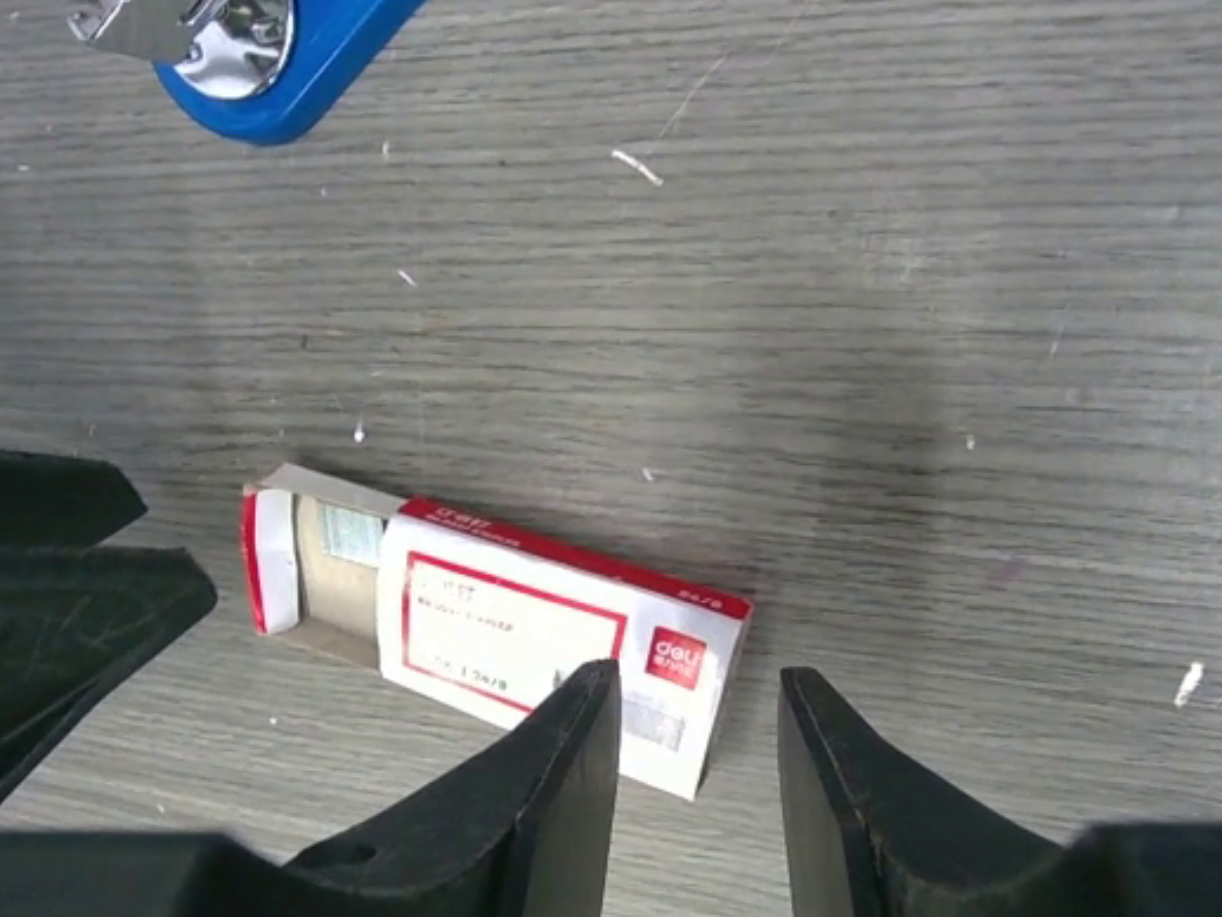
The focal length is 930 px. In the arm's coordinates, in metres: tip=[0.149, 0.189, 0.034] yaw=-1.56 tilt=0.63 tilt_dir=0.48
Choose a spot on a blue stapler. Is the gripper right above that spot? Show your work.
Blue stapler: pixel (254, 67)
Where the gripper would land: (723, 653)
Gap right in the picture: about -0.082 m
Gap up in the picture: about 0.097 m
Picture right, in the arm's axes = (cos(yaw), sin(yaw)) = (cos(-1.56), sin(-1.56)) = (0.011, -1.000)
Picture up, in the arm's axes = (-sin(yaw), cos(yaw)) = (1.000, 0.011)
Move = gap right * picture right + gap up * picture up = -0.082 * (0.011, -1.000) + 0.097 * (1.000, 0.011) = (0.096, 0.083) m
Goal = tip + move = (0.149, 0.189) + (0.096, 0.083) = (0.245, 0.272) m
Length of the move = sqrt(0.096^2 + 0.083^2) = 0.127 m
Lined up (within 0.02 m)? 0.127 >= 0.02, so no
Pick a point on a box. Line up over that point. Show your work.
Box: pixel (473, 610)
Where the gripper would land: (723, 653)
Gap right in the picture: about -0.048 m
Gap up in the picture: about 0.005 m
Picture right, in the arm's axes = (cos(yaw), sin(yaw)) = (cos(-1.56), sin(-1.56)) = (0.011, -1.000)
Picture up, in the arm's axes = (-sin(yaw), cos(yaw)) = (1.000, 0.011)
Move = gap right * picture right + gap up * picture up = -0.048 * (0.011, -1.000) + 0.005 * (1.000, 0.011) = (0.004, 0.048) m
Goal = tip + move = (0.149, 0.189) + (0.004, 0.048) = (0.153, 0.237) m
Length of the move = sqrt(0.004^2 + 0.048^2) = 0.048 m
Lined up to begin with (within 0.02 m)? 0.048 >= 0.02, so no
